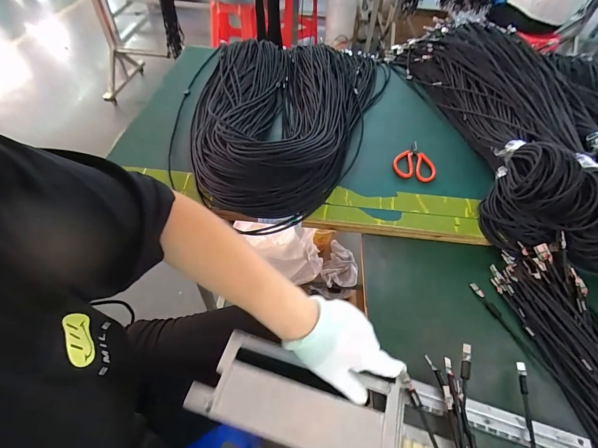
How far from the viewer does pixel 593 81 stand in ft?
2.333

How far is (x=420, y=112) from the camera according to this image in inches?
29.03

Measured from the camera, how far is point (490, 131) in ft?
1.987

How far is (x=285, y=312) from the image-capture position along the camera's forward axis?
32.4 cm

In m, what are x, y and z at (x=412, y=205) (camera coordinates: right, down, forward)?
(0.192, -0.032, 0.537)

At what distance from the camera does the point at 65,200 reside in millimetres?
230

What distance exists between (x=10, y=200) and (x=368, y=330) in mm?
319

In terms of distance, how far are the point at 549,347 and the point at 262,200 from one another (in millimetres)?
422

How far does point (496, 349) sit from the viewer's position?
39.9 centimetres

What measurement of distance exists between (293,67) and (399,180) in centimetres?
45.3

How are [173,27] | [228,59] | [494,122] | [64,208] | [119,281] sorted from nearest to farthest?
[64,208]
[119,281]
[494,122]
[228,59]
[173,27]

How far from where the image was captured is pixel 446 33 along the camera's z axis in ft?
2.705

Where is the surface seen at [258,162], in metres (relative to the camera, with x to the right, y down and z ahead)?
(-0.058, -0.088, 0.454)

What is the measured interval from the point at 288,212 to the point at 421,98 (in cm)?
49.4

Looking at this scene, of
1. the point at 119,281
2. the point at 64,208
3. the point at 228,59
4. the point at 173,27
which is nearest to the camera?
the point at 64,208

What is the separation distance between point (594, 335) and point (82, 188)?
0.594 m

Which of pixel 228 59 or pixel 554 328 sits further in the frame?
pixel 228 59

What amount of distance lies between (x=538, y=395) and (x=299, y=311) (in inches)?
11.93

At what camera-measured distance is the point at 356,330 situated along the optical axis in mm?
332

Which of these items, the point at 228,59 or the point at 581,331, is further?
the point at 228,59

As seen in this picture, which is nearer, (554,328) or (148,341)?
(554,328)

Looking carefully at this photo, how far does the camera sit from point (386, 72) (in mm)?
872

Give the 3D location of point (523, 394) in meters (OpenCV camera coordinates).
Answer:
(0.254, 0.193, 0.359)
